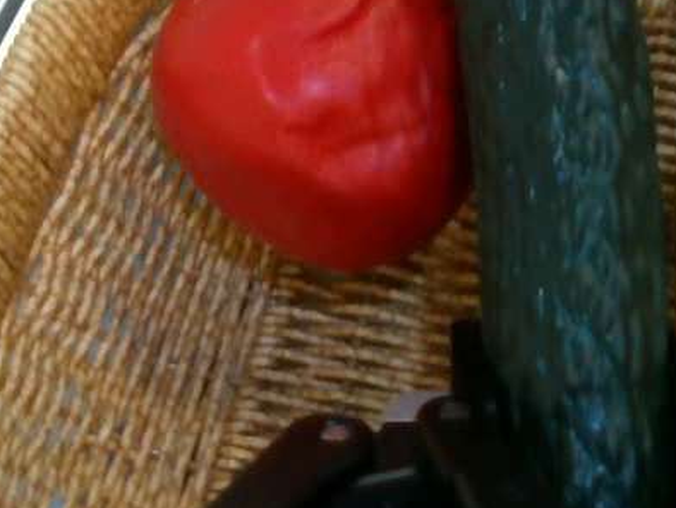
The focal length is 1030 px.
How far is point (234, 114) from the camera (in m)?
0.20
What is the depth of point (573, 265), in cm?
14.5
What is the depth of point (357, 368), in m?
0.24
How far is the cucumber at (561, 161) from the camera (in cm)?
14.9
